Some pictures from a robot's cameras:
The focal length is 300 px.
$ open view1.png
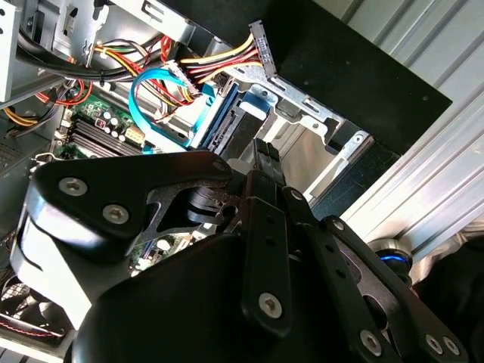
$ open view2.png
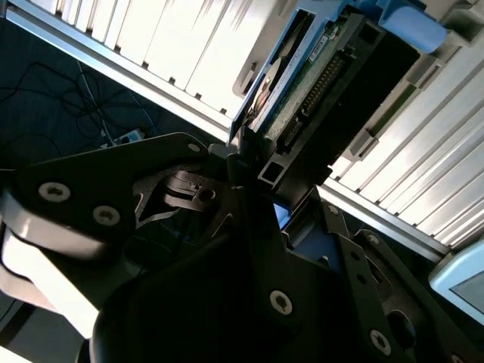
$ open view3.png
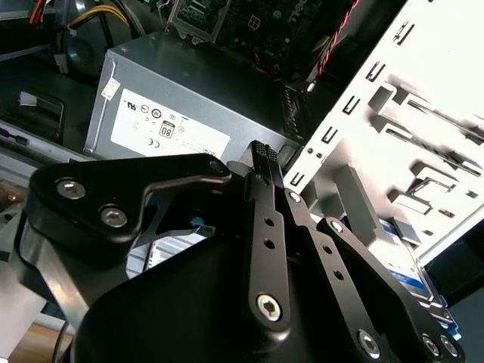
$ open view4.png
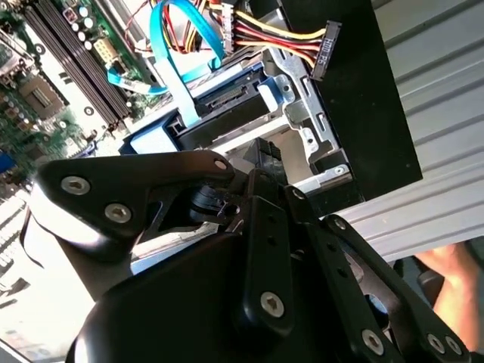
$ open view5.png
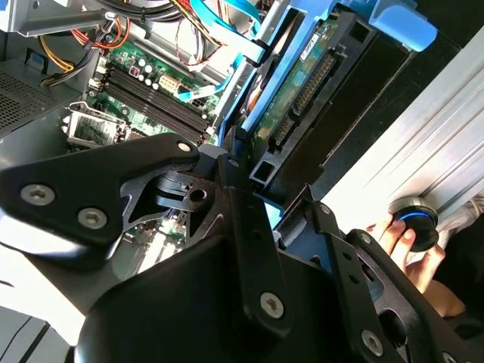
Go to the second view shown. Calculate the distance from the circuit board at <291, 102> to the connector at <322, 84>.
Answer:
1.9 cm
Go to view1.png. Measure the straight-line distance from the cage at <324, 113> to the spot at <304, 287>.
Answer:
10.7 cm
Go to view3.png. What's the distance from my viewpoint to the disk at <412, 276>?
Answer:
34.2 cm
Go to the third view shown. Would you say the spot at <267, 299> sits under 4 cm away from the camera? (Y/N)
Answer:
N
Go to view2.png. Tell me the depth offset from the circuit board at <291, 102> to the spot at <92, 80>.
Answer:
114.2 cm
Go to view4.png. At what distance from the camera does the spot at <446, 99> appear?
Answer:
31.8 cm
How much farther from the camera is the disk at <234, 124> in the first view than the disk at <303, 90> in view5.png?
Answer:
7.1 cm
